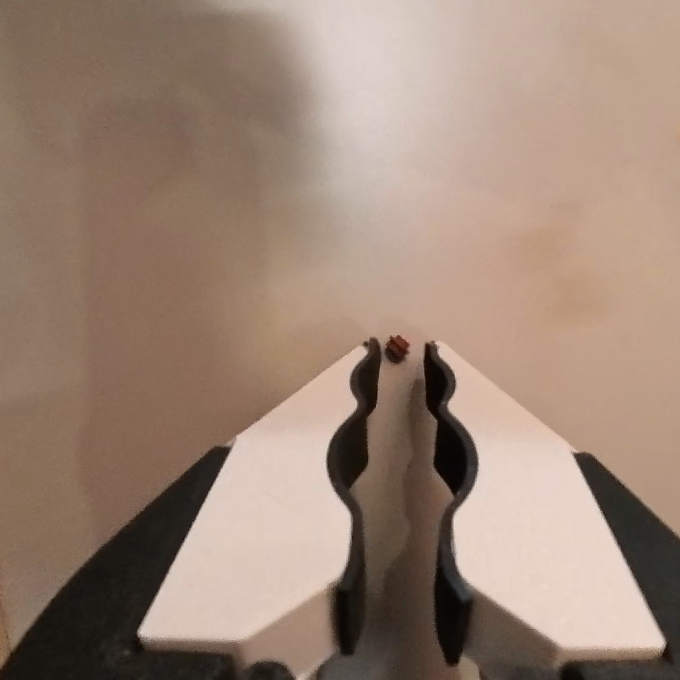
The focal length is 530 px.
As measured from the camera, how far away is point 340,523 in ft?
0.253

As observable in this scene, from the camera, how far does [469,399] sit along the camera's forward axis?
0.104 m

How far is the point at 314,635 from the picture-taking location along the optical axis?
66mm

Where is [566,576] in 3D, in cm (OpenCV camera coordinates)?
(3.1, 3.3, 6.5)

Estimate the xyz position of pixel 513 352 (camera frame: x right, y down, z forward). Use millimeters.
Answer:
(57, 5, 164)

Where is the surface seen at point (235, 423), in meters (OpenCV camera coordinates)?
(-0.028, 0.025, 0.152)

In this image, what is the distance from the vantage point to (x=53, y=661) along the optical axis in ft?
0.205

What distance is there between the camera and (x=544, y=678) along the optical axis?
53 millimetres

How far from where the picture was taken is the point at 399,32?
0.626 feet

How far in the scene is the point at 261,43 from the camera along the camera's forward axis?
0.606 ft

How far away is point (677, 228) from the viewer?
180mm

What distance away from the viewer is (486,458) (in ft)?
0.289
